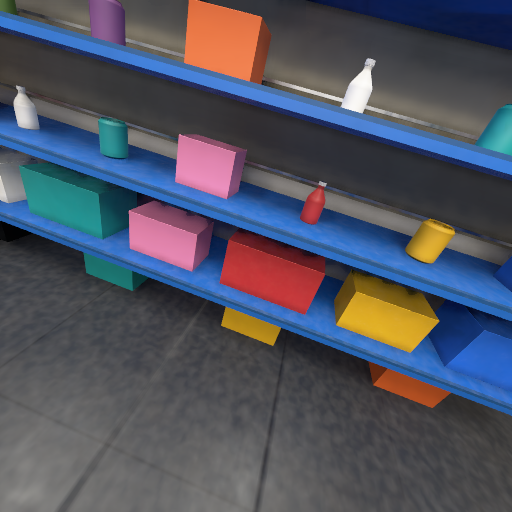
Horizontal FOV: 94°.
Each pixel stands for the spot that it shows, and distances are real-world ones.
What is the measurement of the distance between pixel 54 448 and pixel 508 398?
1957 mm

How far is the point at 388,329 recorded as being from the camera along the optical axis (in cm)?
119.2

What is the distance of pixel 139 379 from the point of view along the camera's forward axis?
1.12 m

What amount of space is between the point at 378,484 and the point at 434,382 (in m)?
0.51

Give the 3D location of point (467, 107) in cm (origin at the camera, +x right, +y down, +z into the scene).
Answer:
(99.1, -69.6, 110.5)

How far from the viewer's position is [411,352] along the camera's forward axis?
1230 millimetres

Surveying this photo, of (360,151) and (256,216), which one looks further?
(360,151)

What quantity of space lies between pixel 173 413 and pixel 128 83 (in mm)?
1823

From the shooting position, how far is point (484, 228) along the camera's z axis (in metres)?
1.31

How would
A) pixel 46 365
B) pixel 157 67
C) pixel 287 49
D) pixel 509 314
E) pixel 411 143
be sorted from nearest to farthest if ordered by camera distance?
pixel 411 143 → pixel 157 67 → pixel 509 314 → pixel 46 365 → pixel 287 49

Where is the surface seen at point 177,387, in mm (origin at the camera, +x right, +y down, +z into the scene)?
(-377, 632, 1133)

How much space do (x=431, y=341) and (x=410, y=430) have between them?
0.48 metres

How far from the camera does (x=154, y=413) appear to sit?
1020 mm

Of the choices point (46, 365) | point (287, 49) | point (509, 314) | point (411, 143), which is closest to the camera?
point (411, 143)

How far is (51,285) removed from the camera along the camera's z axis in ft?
4.75

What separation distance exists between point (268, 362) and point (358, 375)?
1.893 ft

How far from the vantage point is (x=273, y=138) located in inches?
53.73

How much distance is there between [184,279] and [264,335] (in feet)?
1.87

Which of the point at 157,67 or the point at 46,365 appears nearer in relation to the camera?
the point at 157,67

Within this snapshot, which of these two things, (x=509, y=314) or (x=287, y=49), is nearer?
(x=509, y=314)

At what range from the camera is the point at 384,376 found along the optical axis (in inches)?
51.61

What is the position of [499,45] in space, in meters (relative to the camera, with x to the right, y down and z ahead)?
(1.015, -0.877, 0.983)

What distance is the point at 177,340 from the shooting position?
4.415 feet
